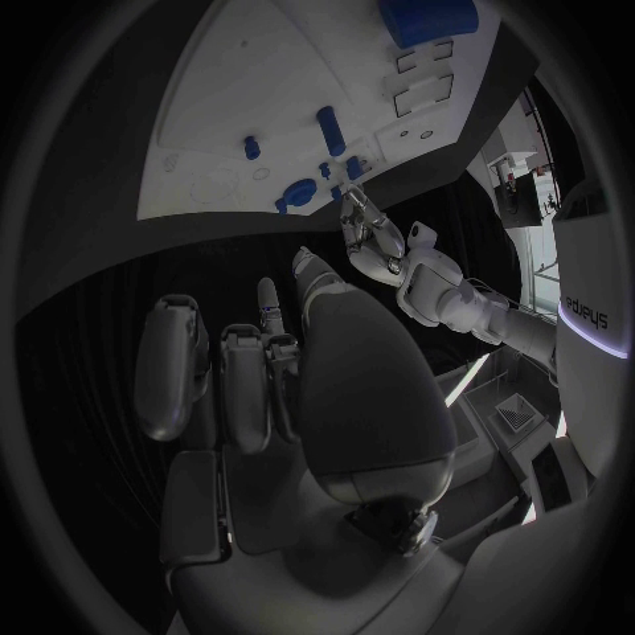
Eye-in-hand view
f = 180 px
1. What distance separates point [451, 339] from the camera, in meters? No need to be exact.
About 1.08m
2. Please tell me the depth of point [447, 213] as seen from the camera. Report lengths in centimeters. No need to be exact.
About 96cm
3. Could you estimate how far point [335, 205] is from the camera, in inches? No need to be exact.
About 18in
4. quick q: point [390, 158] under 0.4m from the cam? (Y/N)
Y
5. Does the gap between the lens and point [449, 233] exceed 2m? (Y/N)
N
